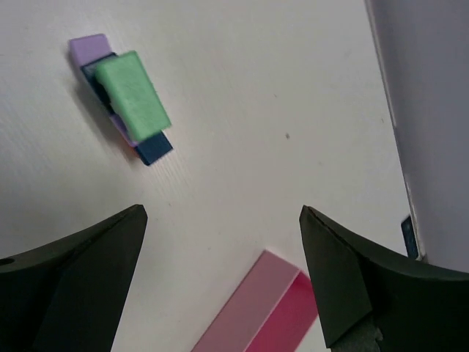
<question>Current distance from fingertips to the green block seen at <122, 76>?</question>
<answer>Approximately 13 cm.</answer>
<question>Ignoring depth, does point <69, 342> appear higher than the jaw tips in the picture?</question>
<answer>No.</answer>
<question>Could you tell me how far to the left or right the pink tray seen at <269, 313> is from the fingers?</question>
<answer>Right by 5 cm.</answer>
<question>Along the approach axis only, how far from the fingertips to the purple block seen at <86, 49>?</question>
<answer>Approximately 15 cm.</answer>
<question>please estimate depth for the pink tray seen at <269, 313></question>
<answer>Approximately 32 cm.</answer>
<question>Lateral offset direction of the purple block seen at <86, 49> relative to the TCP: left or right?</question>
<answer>Left.</answer>
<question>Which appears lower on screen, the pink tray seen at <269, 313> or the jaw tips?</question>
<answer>The pink tray seen at <269, 313>.</answer>
